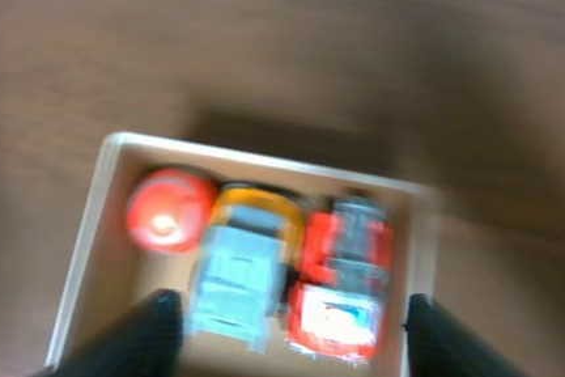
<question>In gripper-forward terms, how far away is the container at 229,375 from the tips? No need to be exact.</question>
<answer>Estimated 147mm.</answer>
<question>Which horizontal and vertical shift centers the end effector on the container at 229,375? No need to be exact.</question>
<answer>Needs 45mm left and 194mm down to point at the container at 229,375.</answer>
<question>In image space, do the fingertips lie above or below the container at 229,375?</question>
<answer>The fingertips appear above the container at 229,375 in the picture.</answer>
